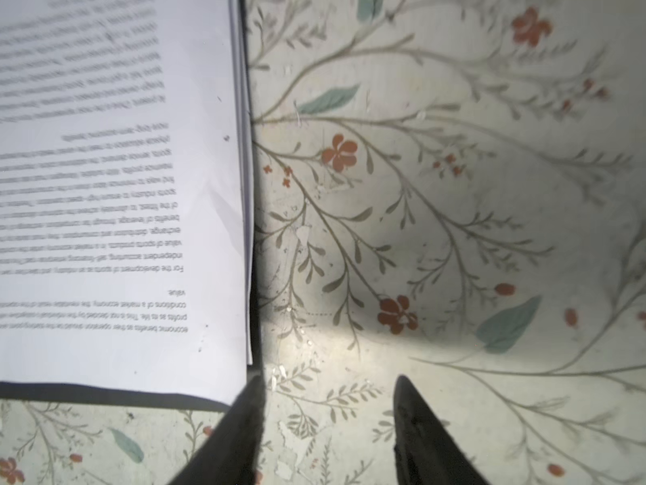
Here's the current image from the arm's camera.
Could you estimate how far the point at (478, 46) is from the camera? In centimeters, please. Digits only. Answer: 10.9
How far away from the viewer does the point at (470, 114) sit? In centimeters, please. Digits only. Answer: 11.3
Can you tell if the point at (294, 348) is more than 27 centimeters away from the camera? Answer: No.
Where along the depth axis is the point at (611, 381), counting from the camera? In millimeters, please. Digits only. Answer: 119
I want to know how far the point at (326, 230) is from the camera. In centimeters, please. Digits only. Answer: 12.8
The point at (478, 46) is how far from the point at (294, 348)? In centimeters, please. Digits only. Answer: 15.1
